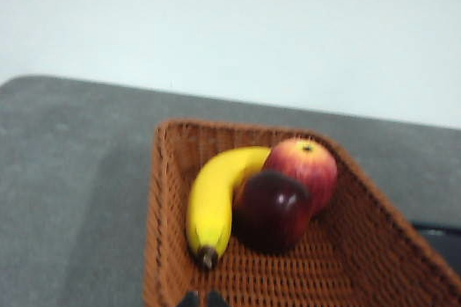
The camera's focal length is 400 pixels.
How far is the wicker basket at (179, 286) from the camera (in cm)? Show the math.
Actual size ≈ 19.5 cm
Edge pixels: (147, 237), (443, 261)
Size in the image = √((443 − 147)² + (261 − 237)²) = 297 px
Depth = focal length × actual size ÷ size in the image = 400 × 19.5 ÷ 297 = 26.3 cm
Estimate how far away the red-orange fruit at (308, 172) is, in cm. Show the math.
Actual size ≈ 6.7 cm
Edge pixels: (278, 143), (332, 194)
Size in the image = √((332 − 278)² + (194 − 143)²) = 74 px
Depth = focal length × actual size ÷ size in the image = 400 × 6.7 ÷ 74 = 36.2 cm
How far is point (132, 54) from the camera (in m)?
0.676
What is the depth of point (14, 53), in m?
0.669
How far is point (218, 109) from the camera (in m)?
0.670
